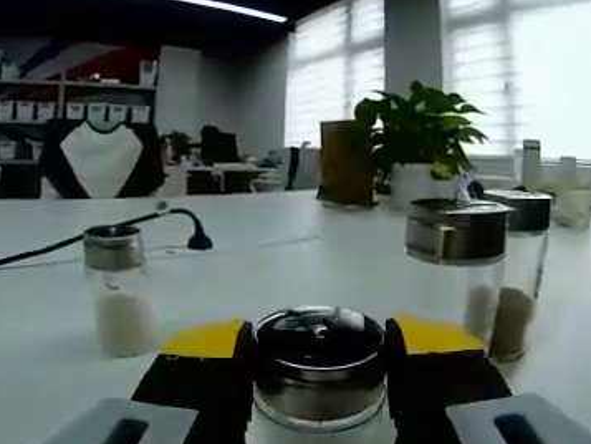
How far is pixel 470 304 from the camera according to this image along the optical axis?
15.1 cm

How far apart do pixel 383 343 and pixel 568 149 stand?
2.517 m

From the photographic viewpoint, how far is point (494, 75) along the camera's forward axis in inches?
85.51

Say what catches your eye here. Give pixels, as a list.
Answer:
- seasoning bottle (317, 413)

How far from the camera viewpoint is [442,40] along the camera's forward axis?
244.7cm

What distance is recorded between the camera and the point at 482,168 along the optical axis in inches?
92.31

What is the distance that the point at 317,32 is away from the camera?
3873 mm

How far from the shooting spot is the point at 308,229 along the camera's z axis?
0.684 m

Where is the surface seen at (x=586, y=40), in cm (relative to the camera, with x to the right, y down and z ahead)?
(194.3, -112.7, 147.5)

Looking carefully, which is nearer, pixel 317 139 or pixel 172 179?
pixel 172 179

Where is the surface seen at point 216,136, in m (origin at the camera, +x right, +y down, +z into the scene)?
(-0.829, -0.859, 3.462)

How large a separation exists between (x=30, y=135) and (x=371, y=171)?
4792mm

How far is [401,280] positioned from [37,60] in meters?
5.407

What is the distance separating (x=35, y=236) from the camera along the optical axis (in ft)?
1.576

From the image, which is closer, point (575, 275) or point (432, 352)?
point (432, 352)

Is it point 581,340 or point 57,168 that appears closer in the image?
point 581,340

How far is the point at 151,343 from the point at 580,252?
0.617 m

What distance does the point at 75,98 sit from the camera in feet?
12.859
